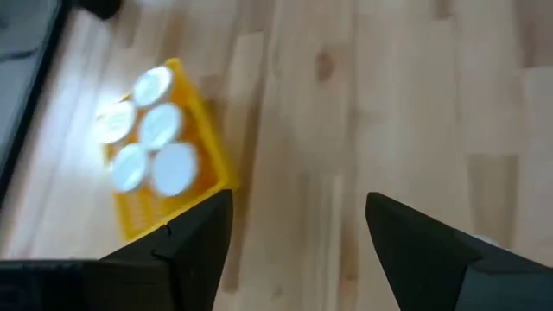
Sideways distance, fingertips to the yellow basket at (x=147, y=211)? Left: 12.3 cm
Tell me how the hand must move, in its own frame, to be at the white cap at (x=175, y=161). Left: 9.5 cm, down: 2.6 cm and forward: 11.8 cm
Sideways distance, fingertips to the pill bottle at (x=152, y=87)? Left: 13.1 cm
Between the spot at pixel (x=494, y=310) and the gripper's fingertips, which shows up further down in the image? The spot at pixel (x=494, y=310)
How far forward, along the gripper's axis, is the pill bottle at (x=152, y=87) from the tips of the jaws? About 17.5 cm
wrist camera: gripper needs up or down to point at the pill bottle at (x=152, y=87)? Up
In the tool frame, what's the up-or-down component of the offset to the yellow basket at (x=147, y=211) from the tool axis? Down: 7.0 cm
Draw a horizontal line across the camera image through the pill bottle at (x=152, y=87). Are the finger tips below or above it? Below
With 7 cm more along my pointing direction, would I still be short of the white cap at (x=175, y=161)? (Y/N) Y
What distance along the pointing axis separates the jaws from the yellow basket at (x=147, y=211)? About 11.3 cm
